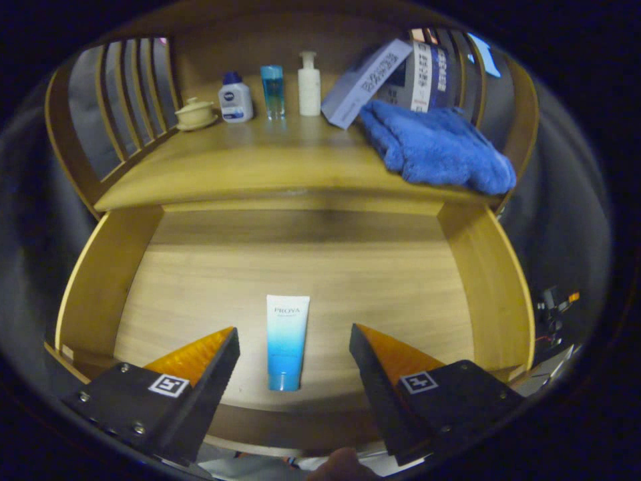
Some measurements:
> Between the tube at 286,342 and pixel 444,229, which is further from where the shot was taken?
Pixel 444,229.
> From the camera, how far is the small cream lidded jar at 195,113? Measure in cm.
30.6 centimetres.
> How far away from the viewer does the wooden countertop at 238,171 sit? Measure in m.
0.216 metres.
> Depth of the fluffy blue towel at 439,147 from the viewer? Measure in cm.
17.6 centimetres.
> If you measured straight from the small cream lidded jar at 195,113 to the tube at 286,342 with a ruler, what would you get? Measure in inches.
18.5 inches.
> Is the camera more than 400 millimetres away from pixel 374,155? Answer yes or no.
No.
